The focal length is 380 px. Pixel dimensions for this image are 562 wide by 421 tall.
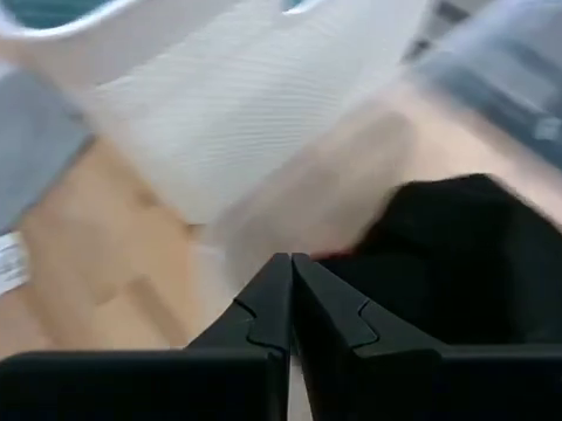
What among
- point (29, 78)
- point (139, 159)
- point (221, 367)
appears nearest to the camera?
point (221, 367)

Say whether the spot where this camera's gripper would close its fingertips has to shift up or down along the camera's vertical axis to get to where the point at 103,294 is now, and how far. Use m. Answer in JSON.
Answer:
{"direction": "down", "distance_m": 0.049}

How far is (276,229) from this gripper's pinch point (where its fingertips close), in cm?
20.9

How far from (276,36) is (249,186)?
0.473 feet

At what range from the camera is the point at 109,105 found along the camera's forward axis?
5.85 inches

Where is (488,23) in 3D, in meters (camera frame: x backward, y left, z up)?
(-0.230, -0.123, 0.111)

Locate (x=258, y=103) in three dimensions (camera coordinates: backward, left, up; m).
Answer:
(-0.222, 0.014, 0.062)

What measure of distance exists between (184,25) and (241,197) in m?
0.188

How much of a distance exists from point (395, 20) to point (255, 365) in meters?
0.293

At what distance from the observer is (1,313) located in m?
0.293

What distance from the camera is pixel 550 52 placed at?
241 millimetres

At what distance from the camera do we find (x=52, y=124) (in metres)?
0.366

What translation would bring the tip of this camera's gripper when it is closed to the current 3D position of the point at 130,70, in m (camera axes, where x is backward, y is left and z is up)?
(-0.030, 0.061, 0.071)

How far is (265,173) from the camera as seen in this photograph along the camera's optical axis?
1.035ft

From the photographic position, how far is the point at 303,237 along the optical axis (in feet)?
1.037

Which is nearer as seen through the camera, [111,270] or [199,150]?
[199,150]

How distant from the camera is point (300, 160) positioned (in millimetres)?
343

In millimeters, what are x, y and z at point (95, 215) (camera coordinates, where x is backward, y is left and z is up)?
(-326, 163, -5)

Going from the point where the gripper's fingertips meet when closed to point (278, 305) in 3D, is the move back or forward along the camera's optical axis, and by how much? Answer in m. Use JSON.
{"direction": "back", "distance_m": 0.036}

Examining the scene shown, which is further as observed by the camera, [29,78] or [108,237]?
[29,78]

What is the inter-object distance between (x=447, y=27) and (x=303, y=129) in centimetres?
22.2

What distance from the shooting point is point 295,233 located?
318 mm

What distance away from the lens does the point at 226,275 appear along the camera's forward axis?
0.307 meters

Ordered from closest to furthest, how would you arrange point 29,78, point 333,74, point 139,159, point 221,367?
point 221,367 < point 139,159 < point 333,74 < point 29,78

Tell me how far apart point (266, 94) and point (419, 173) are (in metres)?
0.178

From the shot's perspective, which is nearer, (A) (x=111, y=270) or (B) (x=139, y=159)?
(B) (x=139, y=159)

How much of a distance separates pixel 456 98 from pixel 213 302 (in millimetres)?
292
